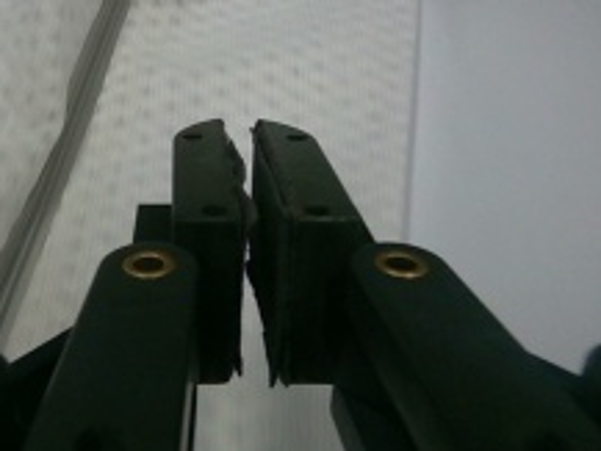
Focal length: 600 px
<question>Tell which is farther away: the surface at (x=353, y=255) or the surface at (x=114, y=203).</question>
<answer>the surface at (x=114, y=203)</answer>
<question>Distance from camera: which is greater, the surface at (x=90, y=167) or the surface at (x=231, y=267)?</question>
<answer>the surface at (x=90, y=167)</answer>
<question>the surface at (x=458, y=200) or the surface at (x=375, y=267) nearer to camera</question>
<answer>the surface at (x=375, y=267)</answer>
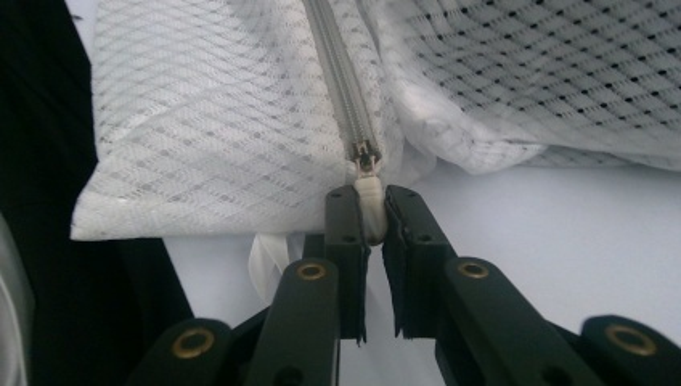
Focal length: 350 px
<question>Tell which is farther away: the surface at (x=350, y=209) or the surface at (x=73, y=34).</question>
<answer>the surface at (x=73, y=34)</answer>
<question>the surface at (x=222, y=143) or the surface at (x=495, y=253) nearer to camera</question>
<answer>the surface at (x=222, y=143)</answer>
